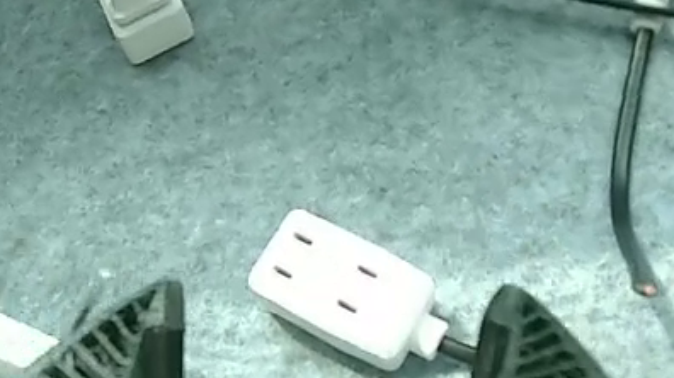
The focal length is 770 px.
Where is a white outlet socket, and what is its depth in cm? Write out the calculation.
Position in the image: (341, 288)
Opposite edges: (266, 245), (439, 344)
Size in pixels = sqrt((439 - 266)**2 + (344 - 245)**2) = 199 px
True size ~ 5.6 cm
Distance from the camera = focal length * true size / size in pixels = 770 * 5.6 / 199 = 21.7 cm
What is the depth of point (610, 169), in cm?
23.2
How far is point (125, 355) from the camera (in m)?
0.10
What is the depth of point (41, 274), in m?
0.27
